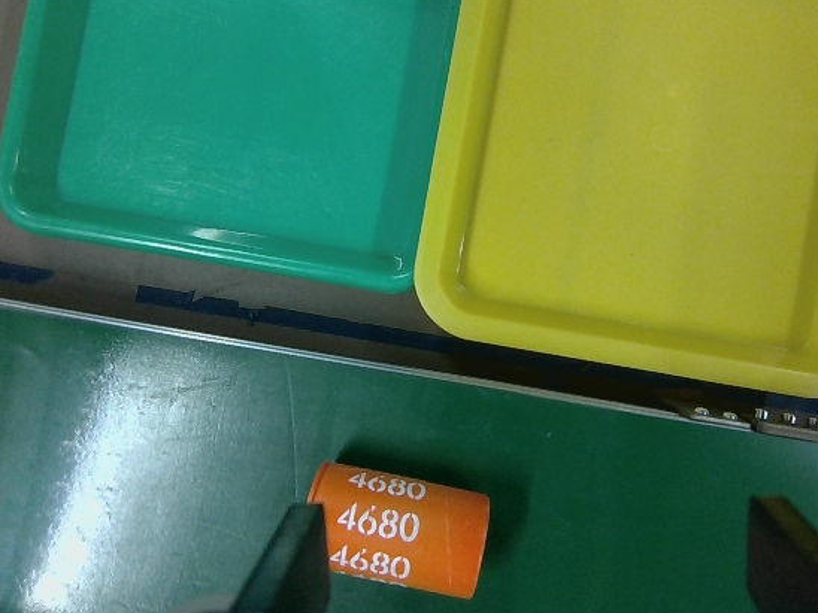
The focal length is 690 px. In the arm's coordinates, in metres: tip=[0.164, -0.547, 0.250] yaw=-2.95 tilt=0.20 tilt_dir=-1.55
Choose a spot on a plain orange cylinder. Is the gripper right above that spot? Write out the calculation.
Plain orange cylinder: at (399, 530)
Going straight down, the gripper lands at: (494, 416)
Gap right in the image ≈ -0.046 m
Gap up in the image ≈ -0.047 m
Image right, in the arm's axes = (cos(yaw), sin(yaw)) = (cos(-2.95), sin(-2.95)) = (-0.982, -0.190)
Image up, in the arm's axes = (-sin(yaw), cos(yaw)) = (0.190, -0.982)
Move = gap right × image right + gap up × image up = -0.046 × (-0.982, -0.190) + (-0.047) × (0.190, -0.982) = (0.036, 0.055) m
Target = tip + move = (0.164, -0.547) + (0.036, 0.055) = (0.200, -0.492) m
Distance to move = √(0.036² + 0.055²) = 0.066 m
Lined up (within 0.02 m)? 0.066 ≥ 0.02, so no
